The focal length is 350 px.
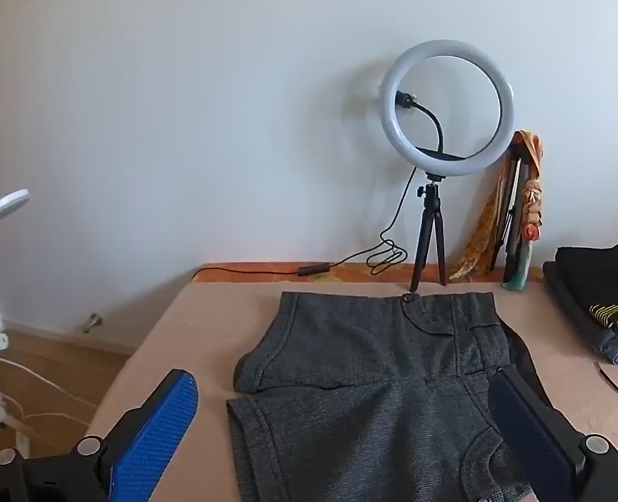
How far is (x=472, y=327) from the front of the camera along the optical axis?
490 mm

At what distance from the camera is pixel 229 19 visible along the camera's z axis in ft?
1.783

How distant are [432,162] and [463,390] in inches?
13.38

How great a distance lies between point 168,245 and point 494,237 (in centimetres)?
72.9

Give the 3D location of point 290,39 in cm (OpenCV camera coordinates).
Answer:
(-4.2, -38.3, 55.4)

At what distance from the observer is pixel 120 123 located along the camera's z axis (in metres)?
0.663

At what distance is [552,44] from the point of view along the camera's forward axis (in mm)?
453

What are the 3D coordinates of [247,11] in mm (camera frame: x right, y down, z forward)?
(-125, -444, 533)

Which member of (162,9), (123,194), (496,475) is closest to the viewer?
(496,475)

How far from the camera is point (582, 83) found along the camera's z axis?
1.547ft

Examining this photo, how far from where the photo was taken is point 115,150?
692 millimetres

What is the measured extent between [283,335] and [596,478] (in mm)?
498

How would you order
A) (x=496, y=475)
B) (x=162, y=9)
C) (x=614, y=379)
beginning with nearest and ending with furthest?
(x=496, y=475) → (x=614, y=379) → (x=162, y=9)

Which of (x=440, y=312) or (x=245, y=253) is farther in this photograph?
(x=245, y=253)

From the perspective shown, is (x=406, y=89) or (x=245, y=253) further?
(x=245, y=253)

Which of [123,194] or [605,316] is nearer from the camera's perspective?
[605,316]

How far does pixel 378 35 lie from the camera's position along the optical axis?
527 mm

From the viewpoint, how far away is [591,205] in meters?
0.581

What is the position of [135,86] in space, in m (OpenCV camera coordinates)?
(-0.376, -0.351, 0.620)

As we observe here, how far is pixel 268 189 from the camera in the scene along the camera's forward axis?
2.296ft

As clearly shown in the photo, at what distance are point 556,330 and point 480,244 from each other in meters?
0.248

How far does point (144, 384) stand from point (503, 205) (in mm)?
716

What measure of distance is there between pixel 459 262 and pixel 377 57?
447mm
